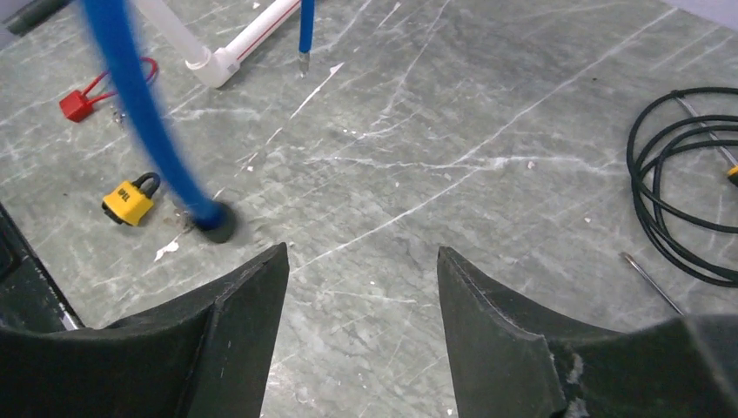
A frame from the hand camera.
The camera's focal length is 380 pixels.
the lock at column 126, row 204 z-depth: 17.0 inches
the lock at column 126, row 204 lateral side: Left
